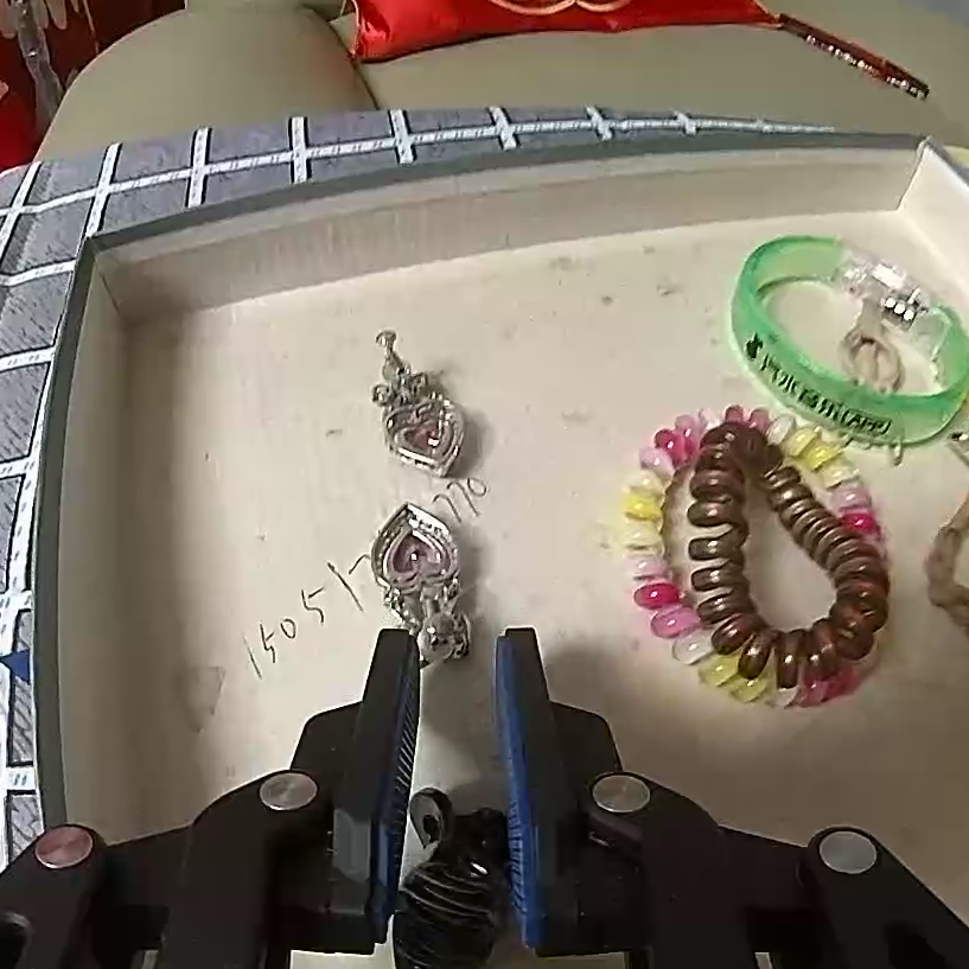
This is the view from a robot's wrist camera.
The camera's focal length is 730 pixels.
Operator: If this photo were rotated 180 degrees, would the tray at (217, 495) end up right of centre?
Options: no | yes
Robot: yes
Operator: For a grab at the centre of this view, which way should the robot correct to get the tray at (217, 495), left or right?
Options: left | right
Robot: left
